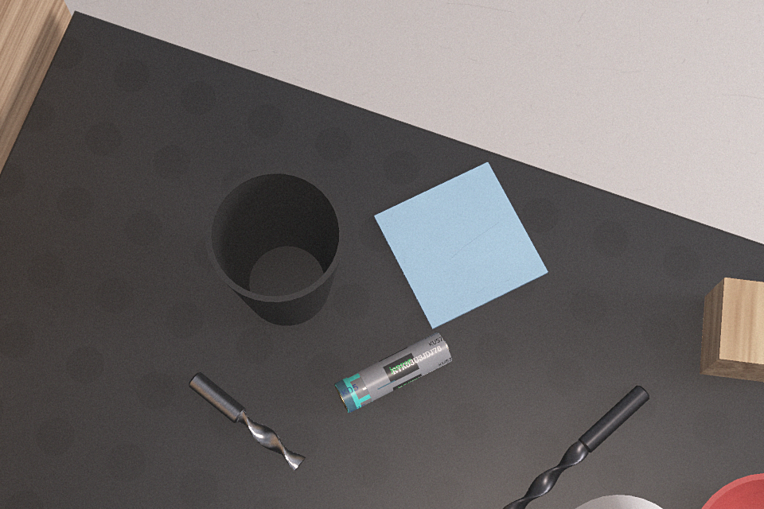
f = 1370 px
spatial distance the tile near <460, 245> to the battery near <393, 372> - 8.8 cm
the surface at <590, 57> vs the tile near <460, 245> nearer camera - the tile near <460, 245>
measured depth of the battery near <393, 372> - 75.5 cm
distance camera to the surface at <518, 258> - 79.0 cm
nearer item, the surface at <513, 145> vs the surface at <443, 208> - the surface at <443, 208>
